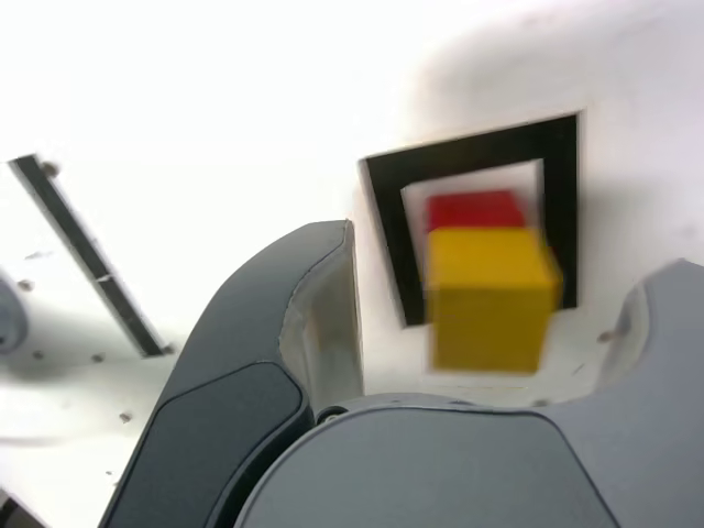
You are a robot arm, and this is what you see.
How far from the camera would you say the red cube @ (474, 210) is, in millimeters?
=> Looks like 190 millimeters.
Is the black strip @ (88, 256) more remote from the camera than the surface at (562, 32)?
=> Yes
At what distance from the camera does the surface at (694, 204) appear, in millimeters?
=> I'd estimate 193 millimeters.
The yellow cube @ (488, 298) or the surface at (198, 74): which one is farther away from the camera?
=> I'd go with the surface at (198, 74).
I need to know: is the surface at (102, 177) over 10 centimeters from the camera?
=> Yes
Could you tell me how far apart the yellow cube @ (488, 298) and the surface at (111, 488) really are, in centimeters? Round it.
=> It's about 45 centimeters.
